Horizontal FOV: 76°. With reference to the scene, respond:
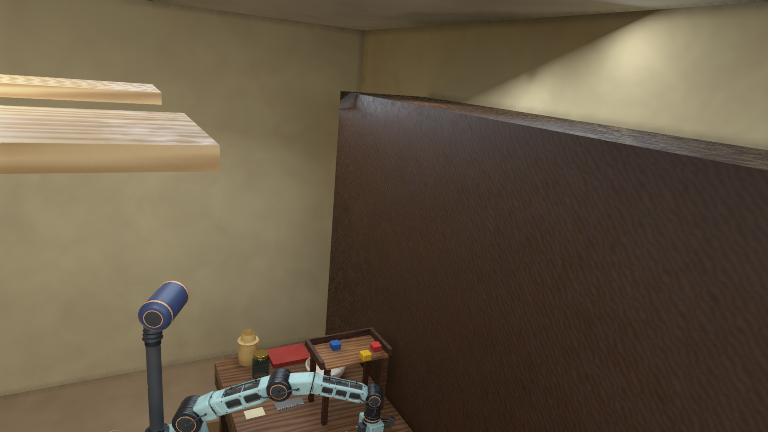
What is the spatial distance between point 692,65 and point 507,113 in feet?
2.273

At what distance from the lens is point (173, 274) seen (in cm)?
369.4

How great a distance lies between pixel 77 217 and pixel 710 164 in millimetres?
3550

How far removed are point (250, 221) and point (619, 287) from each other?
3060mm

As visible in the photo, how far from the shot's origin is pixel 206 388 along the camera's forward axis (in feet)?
11.991

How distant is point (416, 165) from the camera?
7.081 ft

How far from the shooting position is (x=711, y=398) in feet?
3.639

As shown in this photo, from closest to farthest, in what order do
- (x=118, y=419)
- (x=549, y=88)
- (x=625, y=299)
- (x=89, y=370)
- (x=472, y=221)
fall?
1. (x=625, y=299)
2. (x=472, y=221)
3. (x=549, y=88)
4. (x=118, y=419)
5. (x=89, y=370)

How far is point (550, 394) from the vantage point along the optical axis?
5.044 ft

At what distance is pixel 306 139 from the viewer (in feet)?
12.716

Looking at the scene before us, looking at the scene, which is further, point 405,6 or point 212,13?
point 212,13

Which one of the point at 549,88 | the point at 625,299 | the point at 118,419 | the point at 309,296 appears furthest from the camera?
the point at 309,296

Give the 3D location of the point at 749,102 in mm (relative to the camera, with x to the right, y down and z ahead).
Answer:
(1148, -356, 1537)

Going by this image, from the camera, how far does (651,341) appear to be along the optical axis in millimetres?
1229

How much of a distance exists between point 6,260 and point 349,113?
2.446 m

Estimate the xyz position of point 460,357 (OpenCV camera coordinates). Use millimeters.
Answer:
(305, 563, 1947)

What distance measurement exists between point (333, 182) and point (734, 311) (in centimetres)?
329.4

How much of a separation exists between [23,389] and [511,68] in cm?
385.5

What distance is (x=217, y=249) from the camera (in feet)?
12.455

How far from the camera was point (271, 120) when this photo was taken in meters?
3.704

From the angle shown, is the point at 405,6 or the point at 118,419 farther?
the point at 118,419

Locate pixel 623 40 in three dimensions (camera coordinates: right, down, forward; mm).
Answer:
(932, -683, 1904)

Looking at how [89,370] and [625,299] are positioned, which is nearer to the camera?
[625,299]
